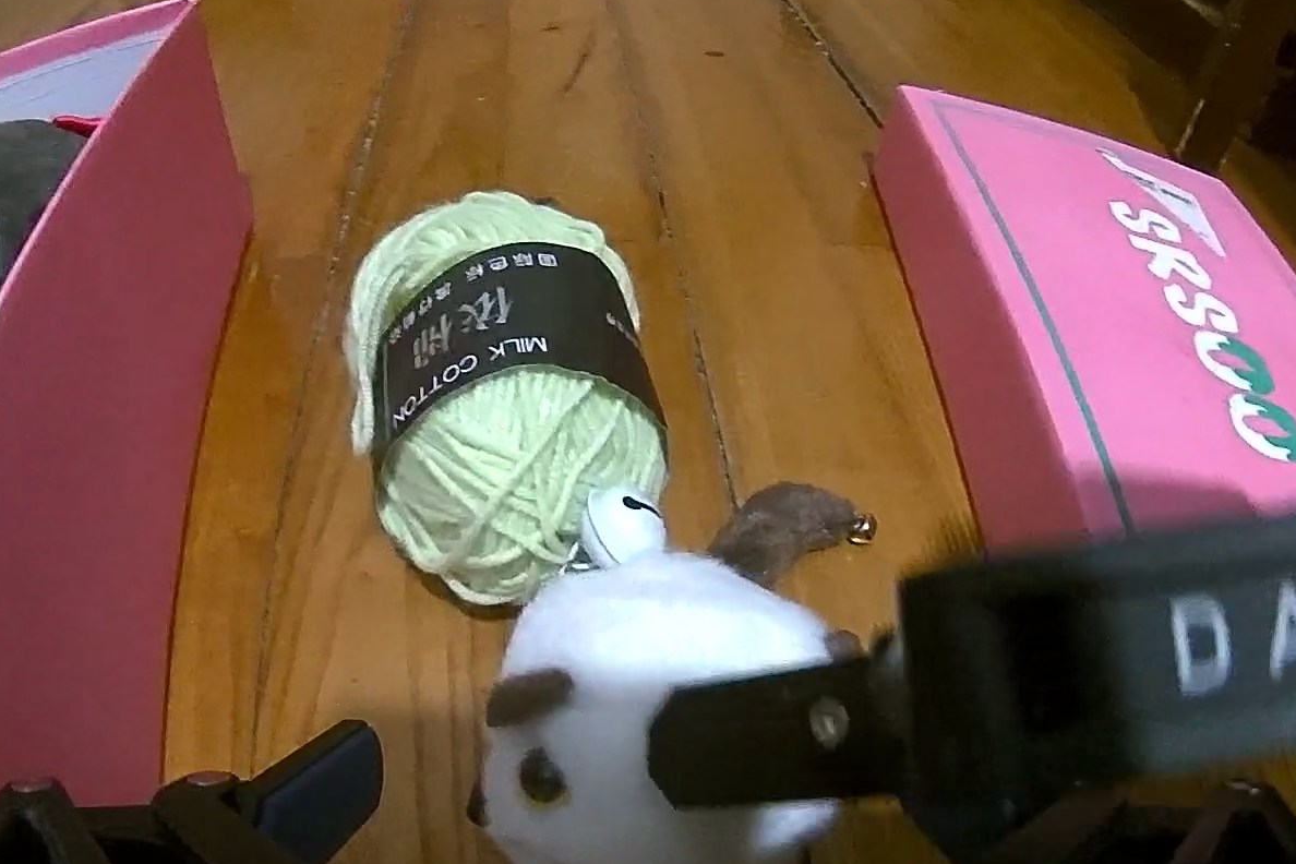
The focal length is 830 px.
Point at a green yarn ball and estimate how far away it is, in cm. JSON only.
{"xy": [505, 388], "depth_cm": 16.9}
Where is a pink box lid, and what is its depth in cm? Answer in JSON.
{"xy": [1147, 324], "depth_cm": 23.9}
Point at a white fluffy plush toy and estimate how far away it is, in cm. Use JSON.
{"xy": [624, 705], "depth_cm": 13.6}
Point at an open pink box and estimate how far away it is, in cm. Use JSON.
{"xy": [45, 433], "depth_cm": 14.1}
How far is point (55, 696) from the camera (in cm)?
13.7
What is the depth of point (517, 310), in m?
0.176
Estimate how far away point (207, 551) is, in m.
0.223
